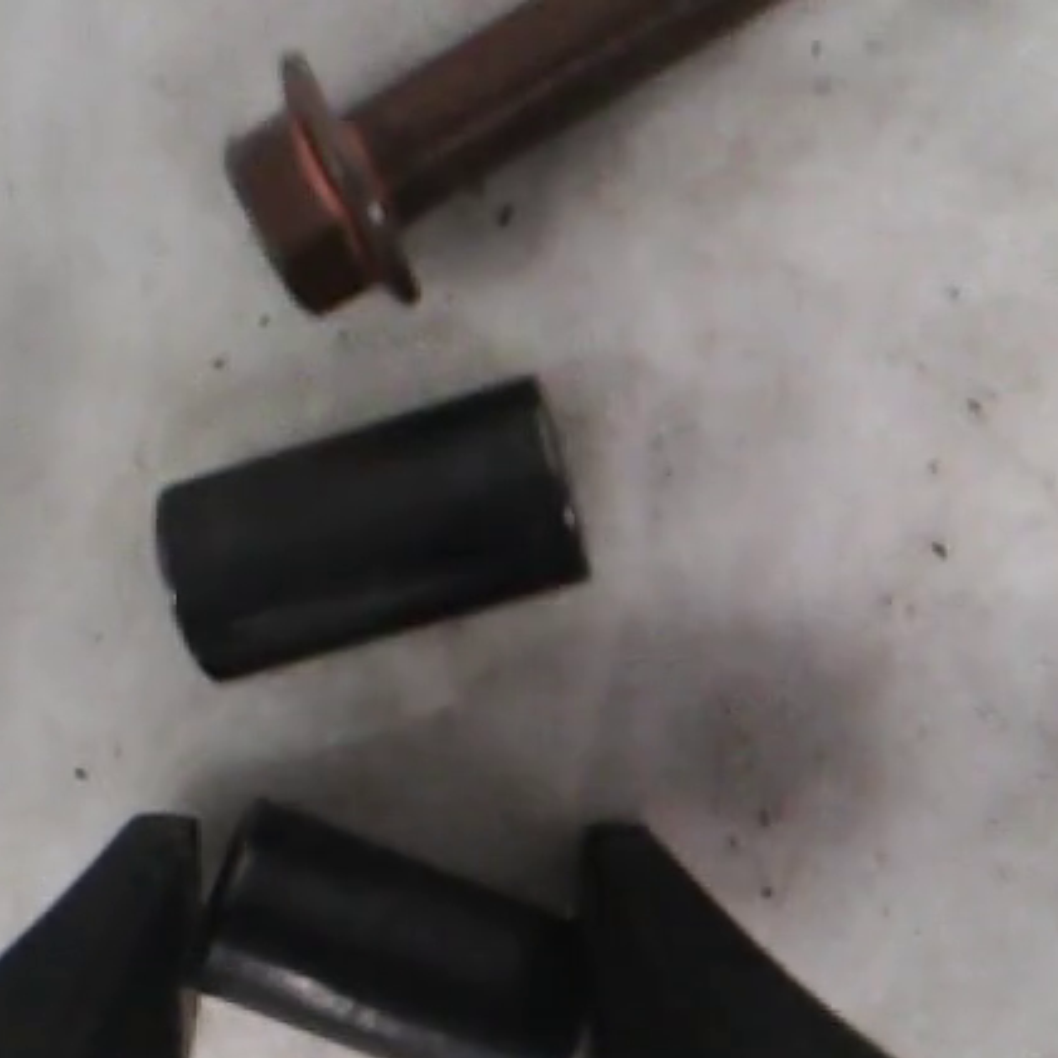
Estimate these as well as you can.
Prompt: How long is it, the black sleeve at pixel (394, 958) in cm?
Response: I make the black sleeve at pixel (394, 958) about 3 cm.

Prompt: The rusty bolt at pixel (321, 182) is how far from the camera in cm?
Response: Maybe 9 cm.

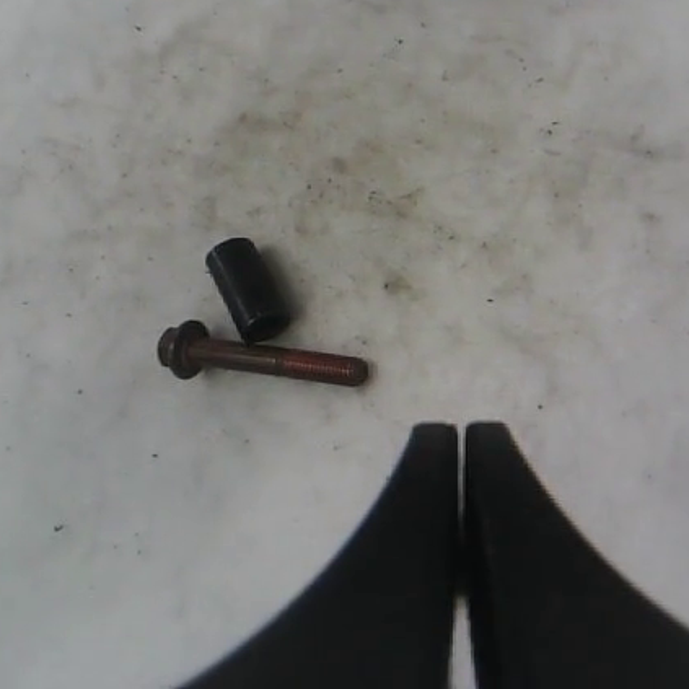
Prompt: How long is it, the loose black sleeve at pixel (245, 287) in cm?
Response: I make the loose black sleeve at pixel (245, 287) about 4 cm.

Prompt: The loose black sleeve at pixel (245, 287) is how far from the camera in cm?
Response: Maybe 27 cm.

